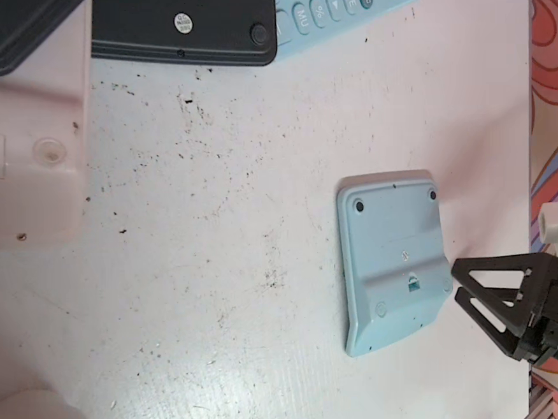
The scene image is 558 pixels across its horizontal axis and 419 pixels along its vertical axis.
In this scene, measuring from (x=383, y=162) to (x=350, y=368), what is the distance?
0.179 metres

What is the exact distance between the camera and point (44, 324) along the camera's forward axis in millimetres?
268

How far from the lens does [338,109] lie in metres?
0.354

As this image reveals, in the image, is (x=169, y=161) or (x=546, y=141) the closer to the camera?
(x=169, y=161)

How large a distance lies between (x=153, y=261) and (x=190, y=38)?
126 millimetres

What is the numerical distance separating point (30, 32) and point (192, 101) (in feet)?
0.302

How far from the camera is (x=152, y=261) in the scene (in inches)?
11.53

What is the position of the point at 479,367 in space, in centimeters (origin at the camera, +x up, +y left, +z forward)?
(-18.6, -25.1, 48.1)

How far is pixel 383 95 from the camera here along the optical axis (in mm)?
376

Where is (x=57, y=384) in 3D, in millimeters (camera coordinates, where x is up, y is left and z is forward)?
(-95, 120, 272)

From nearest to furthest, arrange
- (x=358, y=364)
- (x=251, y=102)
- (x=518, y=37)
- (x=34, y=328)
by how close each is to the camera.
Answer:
(x=34, y=328), (x=251, y=102), (x=358, y=364), (x=518, y=37)

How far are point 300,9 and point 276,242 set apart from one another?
6.03 inches

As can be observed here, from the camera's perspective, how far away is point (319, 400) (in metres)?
0.362

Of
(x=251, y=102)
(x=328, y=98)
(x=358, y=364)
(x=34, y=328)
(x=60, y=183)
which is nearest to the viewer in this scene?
(x=60, y=183)

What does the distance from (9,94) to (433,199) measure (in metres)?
0.317

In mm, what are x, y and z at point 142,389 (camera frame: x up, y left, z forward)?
(-109, 83, 294)

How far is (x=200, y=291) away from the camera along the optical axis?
30.8 centimetres

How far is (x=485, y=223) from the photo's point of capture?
46.3cm

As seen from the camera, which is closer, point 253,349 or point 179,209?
point 179,209

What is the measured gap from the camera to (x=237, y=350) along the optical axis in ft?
1.059

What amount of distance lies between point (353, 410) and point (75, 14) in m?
0.337

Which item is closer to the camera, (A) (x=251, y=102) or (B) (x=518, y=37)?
(A) (x=251, y=102)

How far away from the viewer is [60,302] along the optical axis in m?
0.271
